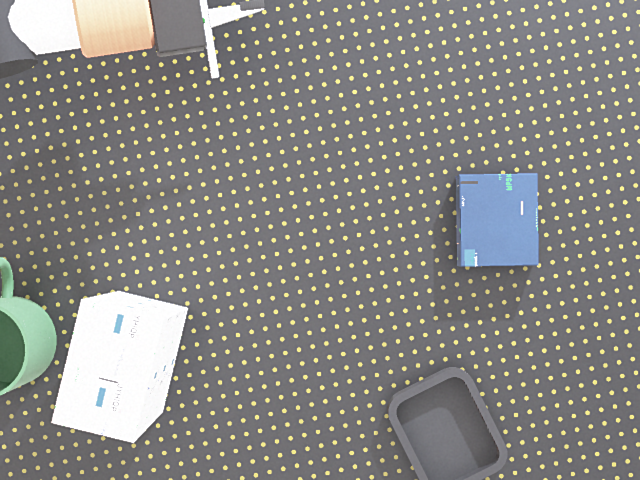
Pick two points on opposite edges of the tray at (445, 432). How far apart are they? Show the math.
Actual size ≈ 8.3 cm
Endpoints: (406, 452), (488, 411)
Size in pixels = sqrt((488 - 406)^2 + (452 - 411)^2) = 92 px
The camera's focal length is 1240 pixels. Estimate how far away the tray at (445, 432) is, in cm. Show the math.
Distance = focal length * actual size / size in pixels = 1240 * 8.3 / 92 = 111.9 cm
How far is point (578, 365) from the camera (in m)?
1.142
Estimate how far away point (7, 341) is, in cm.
113.8
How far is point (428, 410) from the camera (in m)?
1.138
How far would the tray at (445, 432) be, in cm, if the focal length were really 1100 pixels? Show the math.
Distance = focal length * actual size / size in pixels = 1100 * 8.3 / 92 = 99.2 cm
